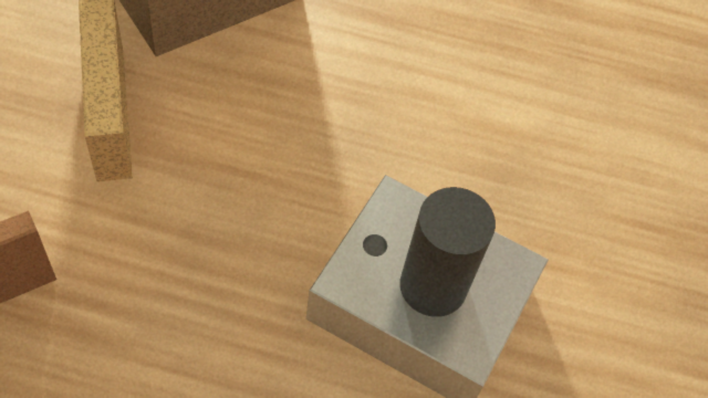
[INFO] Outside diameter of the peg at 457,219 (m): 0.02
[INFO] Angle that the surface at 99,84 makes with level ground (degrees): 0
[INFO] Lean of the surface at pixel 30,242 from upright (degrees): 0
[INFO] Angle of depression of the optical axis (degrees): 59
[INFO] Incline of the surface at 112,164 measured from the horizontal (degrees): 90
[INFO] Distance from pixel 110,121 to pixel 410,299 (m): 0.12
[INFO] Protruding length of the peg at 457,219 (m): 0.04
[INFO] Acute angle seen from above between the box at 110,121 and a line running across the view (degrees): 80
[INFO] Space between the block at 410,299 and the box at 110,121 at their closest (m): 0.08
